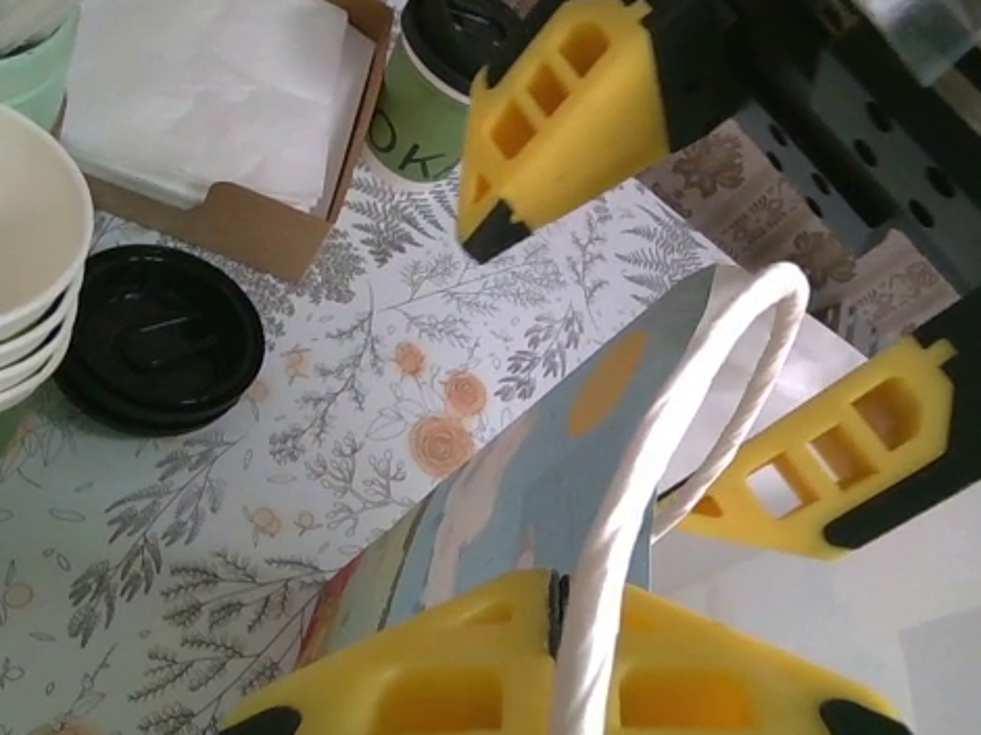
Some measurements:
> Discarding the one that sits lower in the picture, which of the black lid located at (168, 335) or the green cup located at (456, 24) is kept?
the green cup
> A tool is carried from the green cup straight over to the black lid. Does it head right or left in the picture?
left
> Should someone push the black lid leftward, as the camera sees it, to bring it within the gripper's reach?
no
